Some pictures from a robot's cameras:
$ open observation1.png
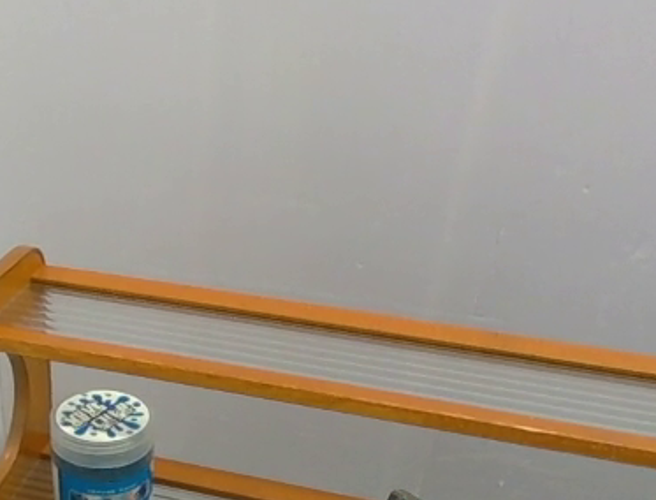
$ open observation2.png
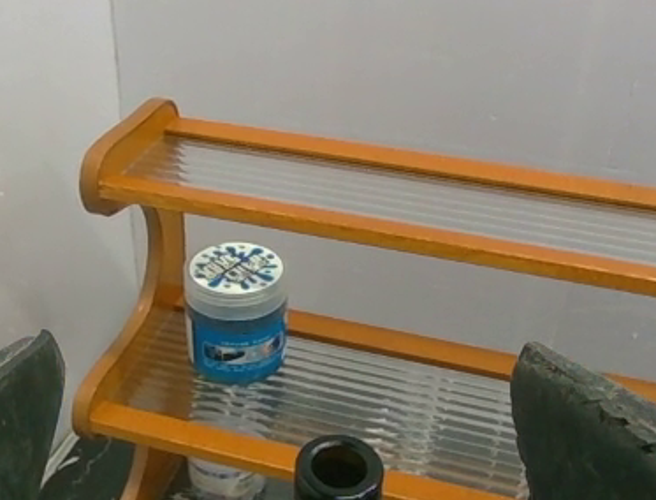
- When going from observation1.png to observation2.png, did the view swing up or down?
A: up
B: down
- B
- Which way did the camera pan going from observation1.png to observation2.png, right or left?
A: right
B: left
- B
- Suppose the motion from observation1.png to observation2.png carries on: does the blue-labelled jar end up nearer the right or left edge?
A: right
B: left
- A
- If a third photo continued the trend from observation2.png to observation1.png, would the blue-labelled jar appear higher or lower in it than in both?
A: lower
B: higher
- A
